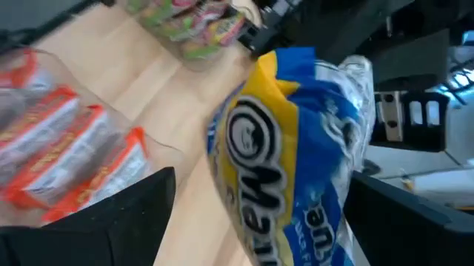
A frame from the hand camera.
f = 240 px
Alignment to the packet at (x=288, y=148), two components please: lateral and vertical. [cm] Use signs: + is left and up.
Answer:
-0.6, +2.5
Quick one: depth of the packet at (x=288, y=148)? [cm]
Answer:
7.5
